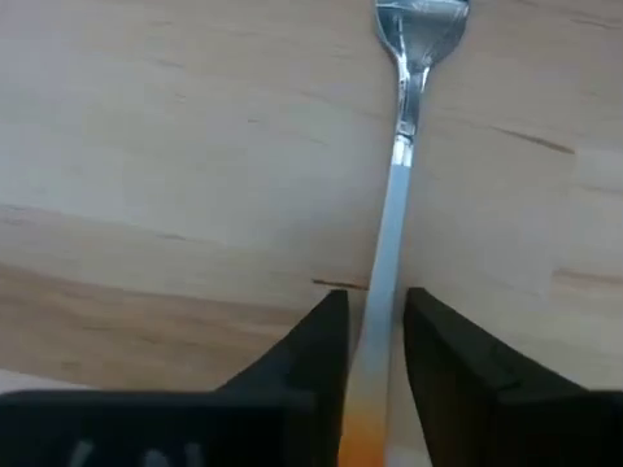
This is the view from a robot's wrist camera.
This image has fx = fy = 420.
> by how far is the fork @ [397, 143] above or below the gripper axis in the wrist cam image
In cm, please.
4 up
